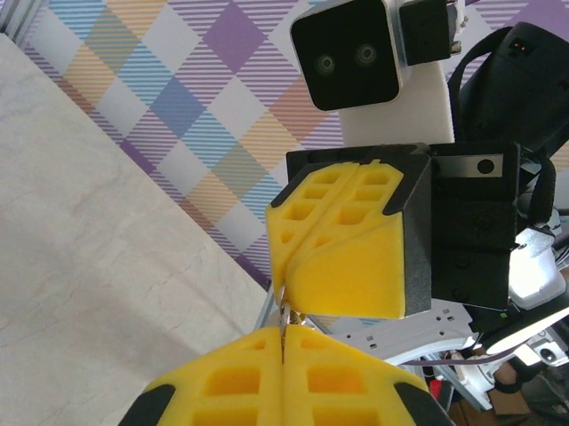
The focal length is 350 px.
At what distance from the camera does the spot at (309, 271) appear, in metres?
Estimated at 0.097 metres.

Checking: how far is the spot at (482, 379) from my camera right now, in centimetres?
About 118.5 centimetres from the camera.

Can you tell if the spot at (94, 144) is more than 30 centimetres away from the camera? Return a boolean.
true

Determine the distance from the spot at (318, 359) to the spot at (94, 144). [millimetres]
They're about 673 millimetres apart.

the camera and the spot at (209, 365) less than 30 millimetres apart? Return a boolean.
false

